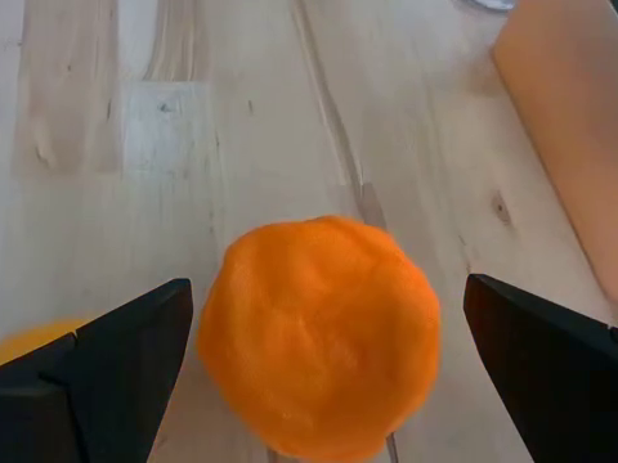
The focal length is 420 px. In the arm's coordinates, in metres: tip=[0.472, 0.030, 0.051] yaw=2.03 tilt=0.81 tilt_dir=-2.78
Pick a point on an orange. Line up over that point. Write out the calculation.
Orange: at (319, 327)
Spot straight below the gripper: (334, 305)
Error right in the image: about -0.004 m
Error up in the image: about -0.006 m
Image right, in the arm's axes = (cos(yaw), sin(yaw)) = (cos(2.03), sin(2.03)) = (-0.443, 0.896)
Image up, in the arm's axes = (-sin(yaw), cos(yaw)) = (-0.896, -0.443)
Move = error right * image right + error up * image up = -0.004 * (-0.443, 0.896) + (-0.006) * (-0.896, -0.443) = (0.007, -0.001) m
Goal = tip + move = (0.472, 0.030) + (0.007, -0.001) = (0.479, 0.029) m
Length of the move = sqrt(0.007^2 + (-0.001)^2) = 0.007 m
Lined up before moving (within 0.02 m)? 0.007 < 0.02, so yes
